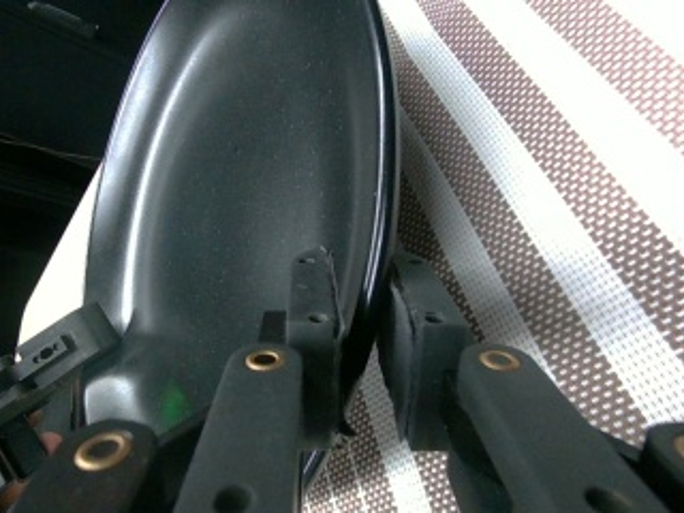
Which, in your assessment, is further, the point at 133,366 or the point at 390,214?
the point at 133,366

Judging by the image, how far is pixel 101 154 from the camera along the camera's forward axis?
1665 millimetres

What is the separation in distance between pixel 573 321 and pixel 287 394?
74 mm

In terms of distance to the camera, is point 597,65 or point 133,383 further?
point 133,383

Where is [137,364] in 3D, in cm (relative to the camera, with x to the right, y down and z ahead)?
(-9.3, 4.9, 20.6)

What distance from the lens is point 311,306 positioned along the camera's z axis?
78 millimetres

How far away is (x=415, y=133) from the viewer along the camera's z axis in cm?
15.5

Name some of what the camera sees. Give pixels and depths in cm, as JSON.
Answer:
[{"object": "plate", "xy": [236, 161], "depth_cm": 19.4}, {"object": "mat", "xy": [610, 193], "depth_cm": 10.7}]

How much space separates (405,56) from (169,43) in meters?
0.132

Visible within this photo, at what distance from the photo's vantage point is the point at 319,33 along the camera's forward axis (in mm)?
155

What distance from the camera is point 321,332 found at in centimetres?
7.4

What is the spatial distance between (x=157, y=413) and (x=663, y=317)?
0.174 m

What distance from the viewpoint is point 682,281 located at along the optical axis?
3.69 inches

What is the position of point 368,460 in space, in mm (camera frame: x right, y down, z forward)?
(8, 61, 140)

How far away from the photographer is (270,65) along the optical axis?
0.182 metres

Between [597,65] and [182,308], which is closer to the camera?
[597,65]

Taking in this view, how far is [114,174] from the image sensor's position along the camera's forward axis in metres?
0.245

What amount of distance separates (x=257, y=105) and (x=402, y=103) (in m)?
0.061
